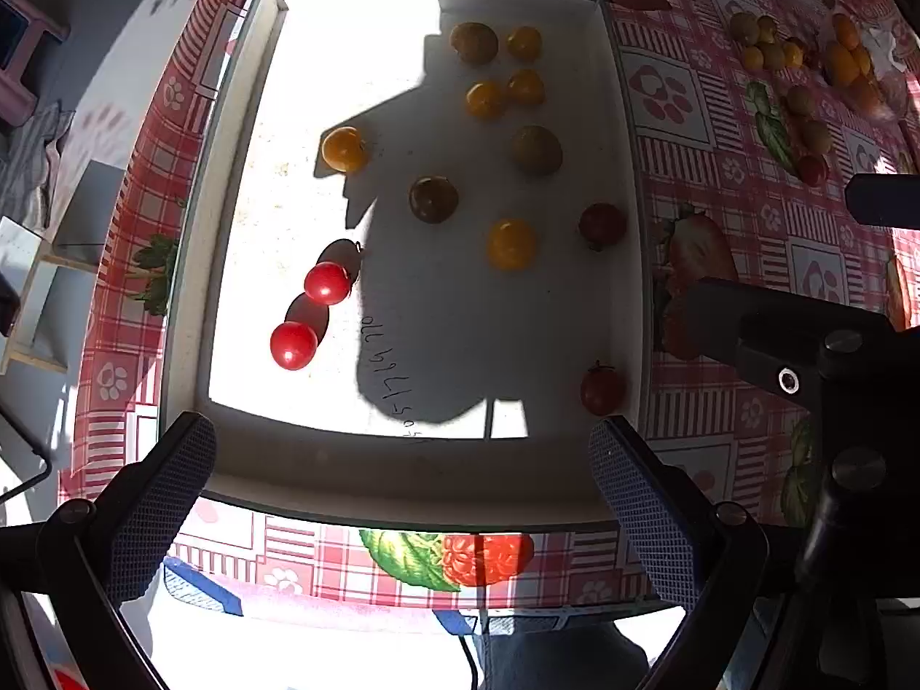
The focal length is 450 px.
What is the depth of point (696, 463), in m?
0.189
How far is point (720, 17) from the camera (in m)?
0.250
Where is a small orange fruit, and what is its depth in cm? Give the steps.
Pixel: (510, 248)
Endpoints: (511, 218), (511, 270)
Span in the image = 270 - 218 = 52 px
Real span ≈ 2.4 cm
Depth = focal length · real span / span in the image = 450 · 2.4 / 52 = 20.8 cm
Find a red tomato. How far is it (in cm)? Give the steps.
Pixel: (292, 343)
Endpoints: (283, 367), (301, 323)
Span in the image = √((301 - 283)² + (367 - 323)²) = 48 px
Real span ≈ 2.1 cm
Depth = focal length · real span / span in the image = 450 · 2.1 / 48 = 19.7 cm
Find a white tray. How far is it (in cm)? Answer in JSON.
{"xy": [433, 409], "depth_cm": 19.7}
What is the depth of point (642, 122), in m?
0.228
